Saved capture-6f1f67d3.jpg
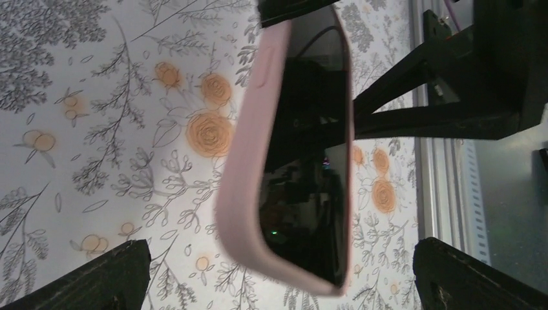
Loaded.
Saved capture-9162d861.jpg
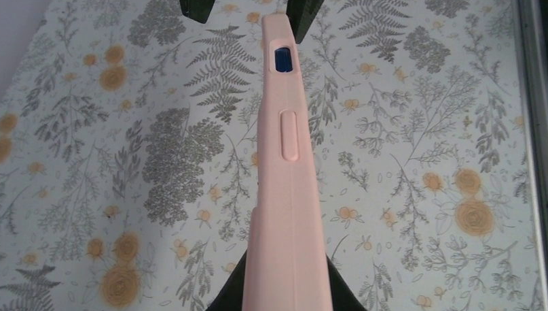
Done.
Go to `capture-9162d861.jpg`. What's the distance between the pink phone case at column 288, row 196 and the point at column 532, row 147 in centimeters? 40.6 cm.
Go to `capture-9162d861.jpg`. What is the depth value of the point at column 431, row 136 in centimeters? 35.0 cm.
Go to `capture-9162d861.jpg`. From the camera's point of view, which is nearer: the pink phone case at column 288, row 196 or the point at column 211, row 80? The pink phone case at column 288, row 196.
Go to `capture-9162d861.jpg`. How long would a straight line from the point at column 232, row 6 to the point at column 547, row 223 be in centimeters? 48.4 cm.
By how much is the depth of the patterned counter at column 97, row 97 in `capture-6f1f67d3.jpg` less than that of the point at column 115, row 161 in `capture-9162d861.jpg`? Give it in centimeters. 19.6 cm.
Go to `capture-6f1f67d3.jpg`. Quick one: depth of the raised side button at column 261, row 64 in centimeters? 9.0 cm.
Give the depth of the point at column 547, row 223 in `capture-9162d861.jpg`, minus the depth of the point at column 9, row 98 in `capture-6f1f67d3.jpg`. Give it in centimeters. 14.7 cm.
